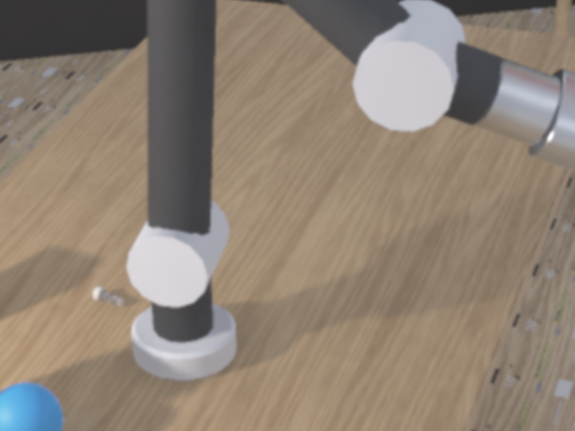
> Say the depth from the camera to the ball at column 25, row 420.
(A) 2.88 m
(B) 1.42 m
(B)
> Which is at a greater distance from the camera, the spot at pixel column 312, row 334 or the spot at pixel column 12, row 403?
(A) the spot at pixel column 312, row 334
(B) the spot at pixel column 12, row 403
(A)
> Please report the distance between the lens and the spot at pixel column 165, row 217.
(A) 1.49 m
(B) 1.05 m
(A)
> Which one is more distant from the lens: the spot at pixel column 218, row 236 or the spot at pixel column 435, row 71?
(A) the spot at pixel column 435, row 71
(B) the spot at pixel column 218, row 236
(B)
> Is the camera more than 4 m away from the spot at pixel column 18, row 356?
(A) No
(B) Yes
(A)
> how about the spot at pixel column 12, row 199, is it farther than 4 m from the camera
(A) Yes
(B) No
(B)
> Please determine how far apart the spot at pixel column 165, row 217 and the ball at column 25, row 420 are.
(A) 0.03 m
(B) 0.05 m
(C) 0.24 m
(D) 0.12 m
(C)
